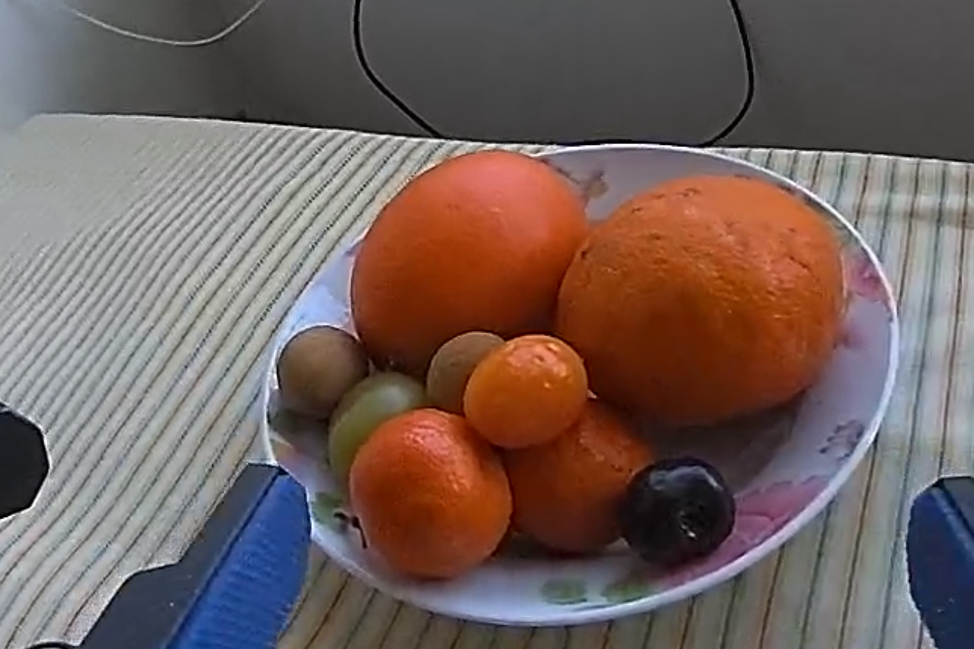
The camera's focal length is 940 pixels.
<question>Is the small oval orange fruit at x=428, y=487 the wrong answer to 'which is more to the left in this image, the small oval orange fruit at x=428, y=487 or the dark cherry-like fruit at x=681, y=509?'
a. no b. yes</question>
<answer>a. no</answer>
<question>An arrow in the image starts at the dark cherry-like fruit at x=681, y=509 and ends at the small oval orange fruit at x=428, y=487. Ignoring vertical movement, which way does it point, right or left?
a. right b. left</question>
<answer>b. left</answer>
